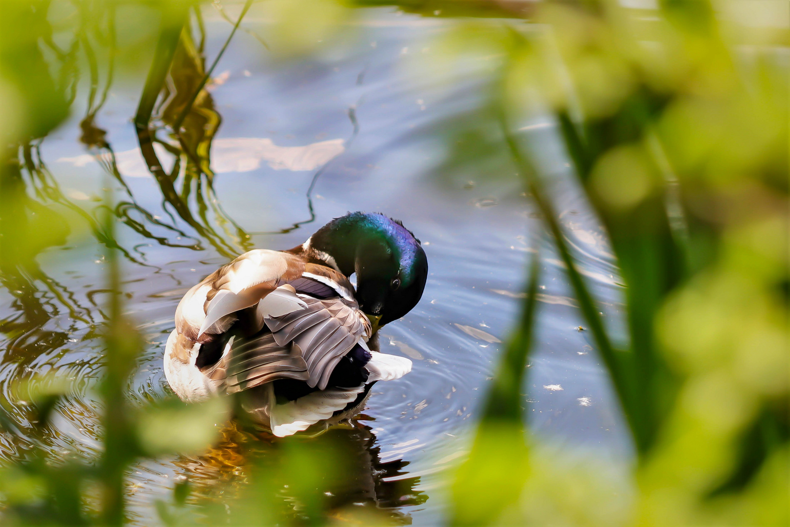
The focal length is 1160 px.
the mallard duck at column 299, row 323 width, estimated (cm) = 20.5
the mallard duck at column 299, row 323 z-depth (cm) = 119.2
